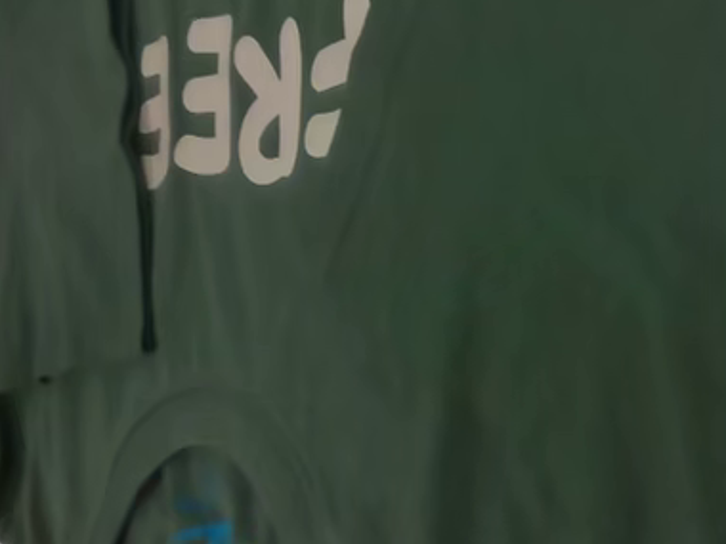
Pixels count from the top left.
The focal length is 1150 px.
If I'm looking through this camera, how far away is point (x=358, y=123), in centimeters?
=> Approximately 33.4 cm.
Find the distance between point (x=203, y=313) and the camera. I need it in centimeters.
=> Approximately 40.6 cm.
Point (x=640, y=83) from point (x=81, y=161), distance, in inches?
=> Approximately 11.3 in.
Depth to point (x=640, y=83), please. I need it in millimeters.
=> Approximately 252 mm.
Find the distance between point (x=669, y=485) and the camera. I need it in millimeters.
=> Approximately 243 mm.
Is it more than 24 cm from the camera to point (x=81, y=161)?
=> Yep.
